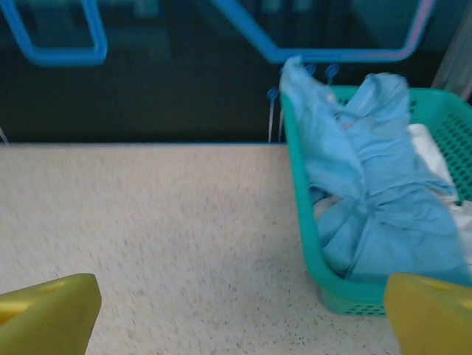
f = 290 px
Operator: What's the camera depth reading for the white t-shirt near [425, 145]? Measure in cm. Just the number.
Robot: 42.1
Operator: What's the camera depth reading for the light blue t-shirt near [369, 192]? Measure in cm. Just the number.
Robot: 34.4
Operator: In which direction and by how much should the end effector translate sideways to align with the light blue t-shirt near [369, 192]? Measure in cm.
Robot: right by 15.6
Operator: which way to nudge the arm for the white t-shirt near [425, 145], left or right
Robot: right
